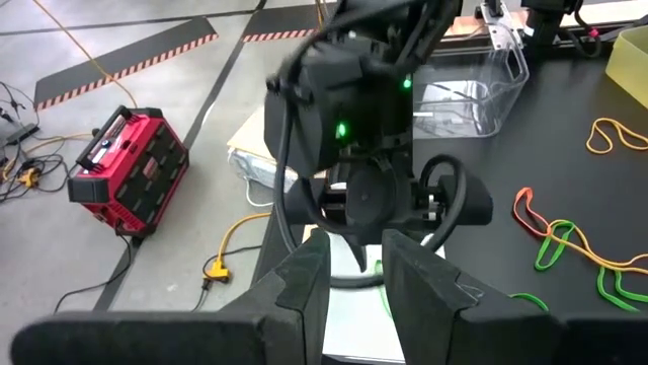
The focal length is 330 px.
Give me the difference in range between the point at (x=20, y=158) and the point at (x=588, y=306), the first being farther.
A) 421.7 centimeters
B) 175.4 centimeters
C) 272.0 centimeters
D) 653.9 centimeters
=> B)
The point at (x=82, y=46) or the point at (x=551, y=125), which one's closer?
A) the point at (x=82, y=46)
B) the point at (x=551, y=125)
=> B)
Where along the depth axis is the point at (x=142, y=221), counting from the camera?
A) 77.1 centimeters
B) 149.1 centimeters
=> B)
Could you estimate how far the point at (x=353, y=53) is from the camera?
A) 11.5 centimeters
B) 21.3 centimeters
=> B)
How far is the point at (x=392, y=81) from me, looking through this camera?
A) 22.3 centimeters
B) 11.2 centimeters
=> A)
